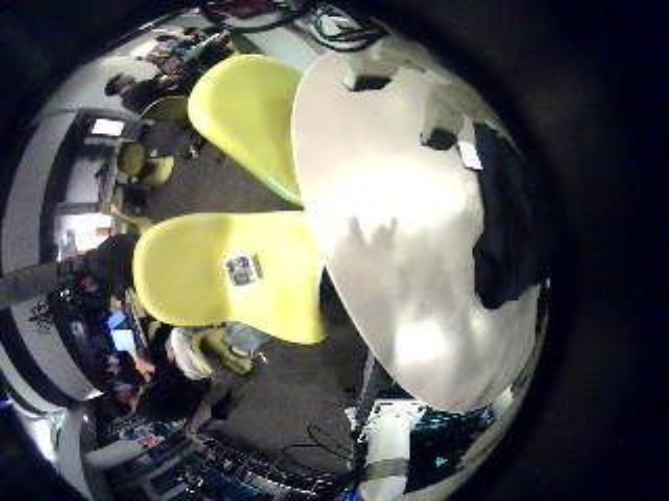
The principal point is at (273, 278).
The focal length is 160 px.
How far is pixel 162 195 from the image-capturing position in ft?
6.061

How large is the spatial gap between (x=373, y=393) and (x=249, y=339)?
0.849 metres

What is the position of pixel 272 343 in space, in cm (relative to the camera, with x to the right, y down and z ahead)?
(0.7, 54.6, 124.5)

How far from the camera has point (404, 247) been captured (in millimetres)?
151

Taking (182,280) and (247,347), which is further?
(247,347)

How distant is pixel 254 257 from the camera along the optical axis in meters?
0.632

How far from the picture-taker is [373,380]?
0.579 meters

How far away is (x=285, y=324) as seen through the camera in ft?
2.012

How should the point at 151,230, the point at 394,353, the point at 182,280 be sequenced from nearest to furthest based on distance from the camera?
the point at 394,353
the point at 151,230
the point at 182,280

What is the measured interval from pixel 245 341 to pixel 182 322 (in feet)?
2.142

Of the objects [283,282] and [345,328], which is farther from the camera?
[345,328]

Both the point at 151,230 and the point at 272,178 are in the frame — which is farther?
the point at 151,230

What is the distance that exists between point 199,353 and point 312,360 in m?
0.854

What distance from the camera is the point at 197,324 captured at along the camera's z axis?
0.607 metres

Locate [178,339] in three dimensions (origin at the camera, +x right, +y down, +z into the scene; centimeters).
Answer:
(-69.0, 45.5, 100.9)

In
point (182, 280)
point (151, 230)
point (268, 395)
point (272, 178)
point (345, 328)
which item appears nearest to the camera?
point (272, 178)

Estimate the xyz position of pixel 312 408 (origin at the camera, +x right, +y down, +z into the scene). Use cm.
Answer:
(37.9, 122.0, 116.9)

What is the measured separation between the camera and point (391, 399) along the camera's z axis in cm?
21.4

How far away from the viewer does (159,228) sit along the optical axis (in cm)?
44.3

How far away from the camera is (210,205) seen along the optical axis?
1.383 metres

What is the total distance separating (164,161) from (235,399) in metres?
3.013

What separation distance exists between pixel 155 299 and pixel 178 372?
83.4 cm

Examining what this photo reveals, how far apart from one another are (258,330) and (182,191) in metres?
1.802
